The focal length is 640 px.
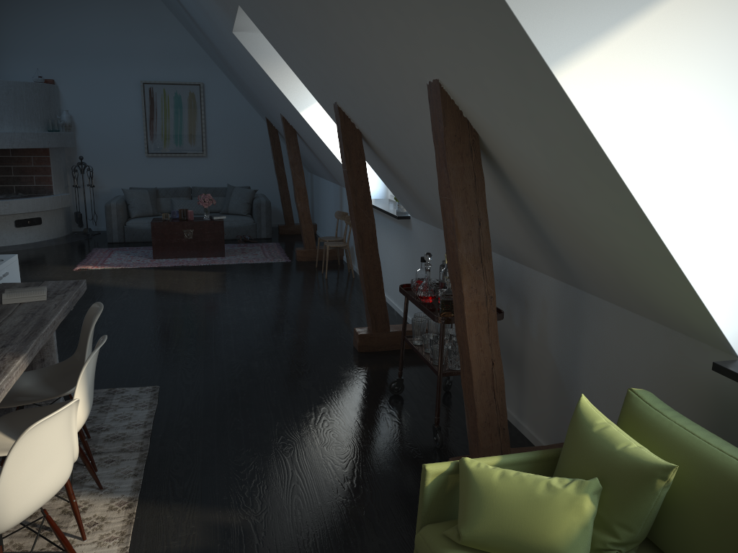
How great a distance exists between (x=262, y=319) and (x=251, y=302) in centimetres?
59

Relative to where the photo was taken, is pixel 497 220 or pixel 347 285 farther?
pixel 347 285

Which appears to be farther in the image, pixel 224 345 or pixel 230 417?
pixel 224 345

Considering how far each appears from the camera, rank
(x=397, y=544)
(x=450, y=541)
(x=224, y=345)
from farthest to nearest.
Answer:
(x=224, y=345) → (x=397, y=544) → (x=450, y=541)

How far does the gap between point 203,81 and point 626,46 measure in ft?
31.8

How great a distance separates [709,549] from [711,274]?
2.66ft

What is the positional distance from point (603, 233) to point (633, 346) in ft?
2.07

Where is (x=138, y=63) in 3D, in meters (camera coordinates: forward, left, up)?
(10.19, 3.67, 3.41)

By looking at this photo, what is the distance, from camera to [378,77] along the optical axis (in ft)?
10.4

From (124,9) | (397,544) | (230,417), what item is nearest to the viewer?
(397,544)

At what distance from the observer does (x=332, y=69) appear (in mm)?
3852

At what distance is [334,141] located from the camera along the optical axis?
666 cm

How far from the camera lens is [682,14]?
1787mm

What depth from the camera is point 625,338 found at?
269 centimetres

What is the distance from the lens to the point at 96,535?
2677mm

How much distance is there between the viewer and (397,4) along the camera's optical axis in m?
2.28

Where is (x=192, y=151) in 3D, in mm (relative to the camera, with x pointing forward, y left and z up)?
(10650, 2936, 2084)

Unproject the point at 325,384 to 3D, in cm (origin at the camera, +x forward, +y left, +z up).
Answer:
(430, 29, -73)

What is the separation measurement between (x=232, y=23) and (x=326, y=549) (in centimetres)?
476

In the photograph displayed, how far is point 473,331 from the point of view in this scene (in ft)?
9.09

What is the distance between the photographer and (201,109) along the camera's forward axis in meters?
10.5

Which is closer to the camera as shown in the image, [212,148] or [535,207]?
[535,207]

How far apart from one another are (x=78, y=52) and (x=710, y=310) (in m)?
10.4
